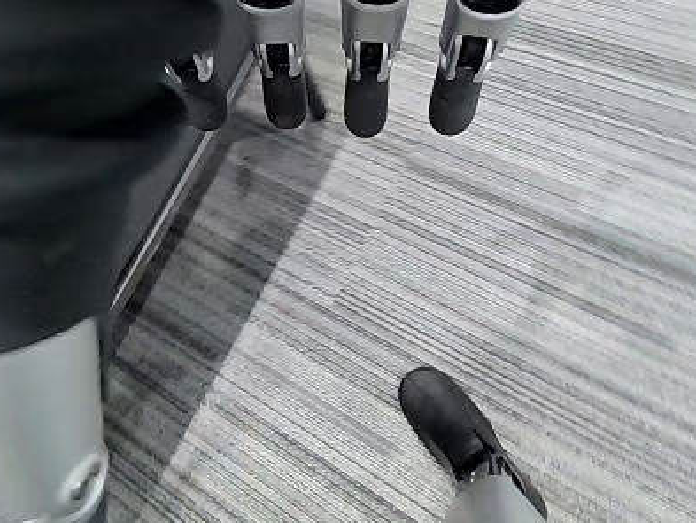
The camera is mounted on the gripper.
does the point at (252, 220) sit closer to the lens than the point at (91, 234) does
True or false?
False
Using depth, how far is the point at (91, 234) from the point at (252, 220) (cm)?
66.1
How far apart are the point at (542, 94) and the point at (650, 2) in real space, point to point (cm)?
16.0
Can you measure the point at (569, 229) to the point at (20, 520) (cm)?
62.0
Is the camera closer to the point at (20, 520) than to the point at (650, 2)? True or false?
True
